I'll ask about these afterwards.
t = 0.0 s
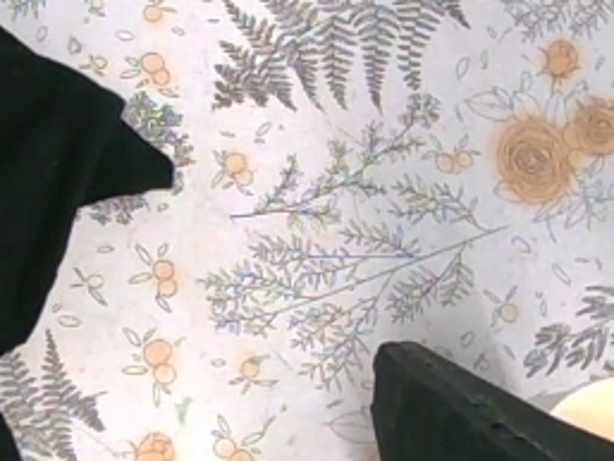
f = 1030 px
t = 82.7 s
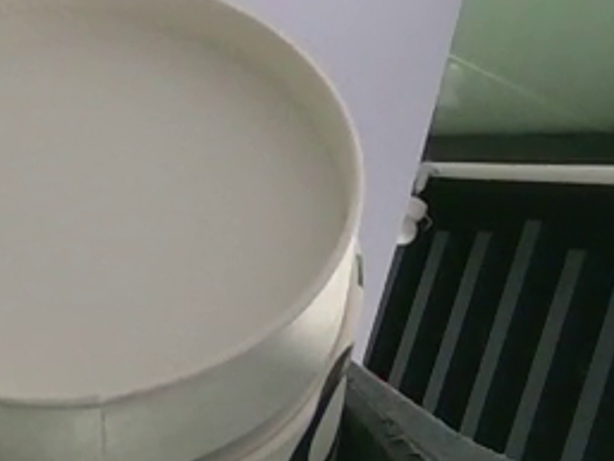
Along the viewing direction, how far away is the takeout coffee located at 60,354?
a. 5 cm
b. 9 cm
b.
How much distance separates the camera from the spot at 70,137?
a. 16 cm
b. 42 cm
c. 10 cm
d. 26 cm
c.
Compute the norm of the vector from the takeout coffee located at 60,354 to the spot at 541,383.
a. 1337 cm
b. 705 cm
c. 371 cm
c.
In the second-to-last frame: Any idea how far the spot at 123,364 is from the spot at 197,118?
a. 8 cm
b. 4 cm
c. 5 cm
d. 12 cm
d.
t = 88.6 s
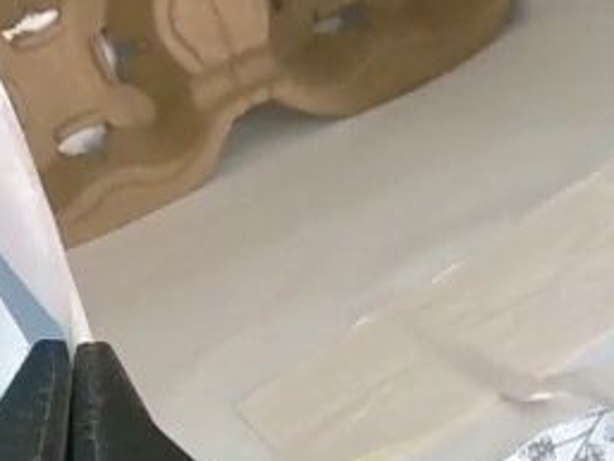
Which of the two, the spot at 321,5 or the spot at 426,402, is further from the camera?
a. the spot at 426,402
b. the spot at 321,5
b.
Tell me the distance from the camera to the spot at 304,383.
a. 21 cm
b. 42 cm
a.
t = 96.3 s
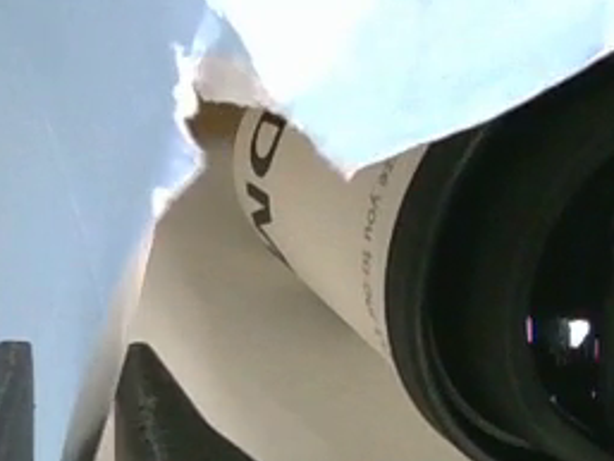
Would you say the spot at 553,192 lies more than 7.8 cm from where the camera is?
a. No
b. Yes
b.
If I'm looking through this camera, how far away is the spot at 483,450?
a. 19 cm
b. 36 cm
a.
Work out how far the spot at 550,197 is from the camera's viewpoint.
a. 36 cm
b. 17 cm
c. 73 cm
b.
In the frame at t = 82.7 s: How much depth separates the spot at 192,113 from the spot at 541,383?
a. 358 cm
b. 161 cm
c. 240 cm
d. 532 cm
a.
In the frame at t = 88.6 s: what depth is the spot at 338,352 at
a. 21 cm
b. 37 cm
a.
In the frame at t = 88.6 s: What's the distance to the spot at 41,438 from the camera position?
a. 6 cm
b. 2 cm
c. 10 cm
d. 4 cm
c.
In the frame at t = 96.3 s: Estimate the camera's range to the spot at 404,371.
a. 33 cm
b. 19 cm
b.
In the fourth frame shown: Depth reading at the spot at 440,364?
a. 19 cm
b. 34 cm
a.
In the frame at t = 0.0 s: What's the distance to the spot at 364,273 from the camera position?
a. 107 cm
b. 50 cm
b.
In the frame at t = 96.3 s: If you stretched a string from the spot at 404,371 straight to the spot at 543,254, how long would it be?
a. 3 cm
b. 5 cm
a.
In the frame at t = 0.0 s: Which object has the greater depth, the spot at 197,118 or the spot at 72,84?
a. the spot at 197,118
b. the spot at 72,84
a.
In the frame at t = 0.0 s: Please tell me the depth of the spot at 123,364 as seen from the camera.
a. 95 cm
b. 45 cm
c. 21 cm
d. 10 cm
b.
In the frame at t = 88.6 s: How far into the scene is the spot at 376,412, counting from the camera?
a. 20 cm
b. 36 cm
a.
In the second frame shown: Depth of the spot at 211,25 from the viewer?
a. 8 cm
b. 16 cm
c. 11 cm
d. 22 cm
c.
